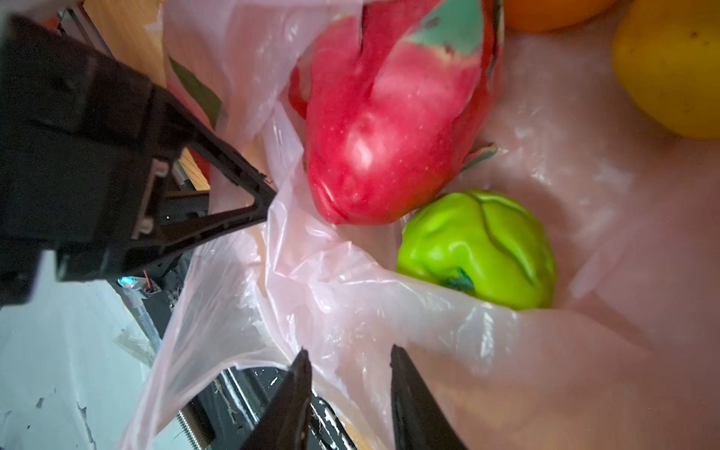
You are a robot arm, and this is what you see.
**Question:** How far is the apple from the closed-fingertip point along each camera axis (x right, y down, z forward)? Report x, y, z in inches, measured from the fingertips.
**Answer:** (1.8, -1.6, -0.2)

